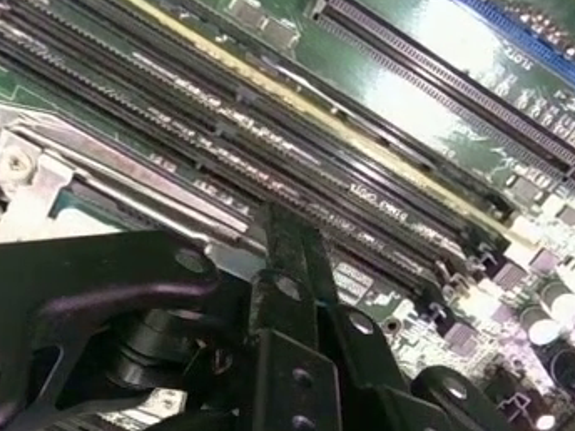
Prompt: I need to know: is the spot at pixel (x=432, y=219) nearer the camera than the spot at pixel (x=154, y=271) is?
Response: No.

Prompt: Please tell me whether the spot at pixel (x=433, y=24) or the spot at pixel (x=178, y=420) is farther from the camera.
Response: Comparing how far the spot at pixel (x=433, y=24) and the spot at pixel (x=178, y=420) are from the camera, the farther is the spot at pixel (x=433, y=24).

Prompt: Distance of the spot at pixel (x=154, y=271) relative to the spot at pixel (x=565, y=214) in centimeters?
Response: The spot at pixel (x=565, y=214) and the spot at pixel (x=154, y=271) sit about 12.7 centimetres from each other.

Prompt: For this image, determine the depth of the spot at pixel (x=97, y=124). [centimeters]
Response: From the lens, the spot at pixel (x=97, y=124) is about 17.2 centimetres away.

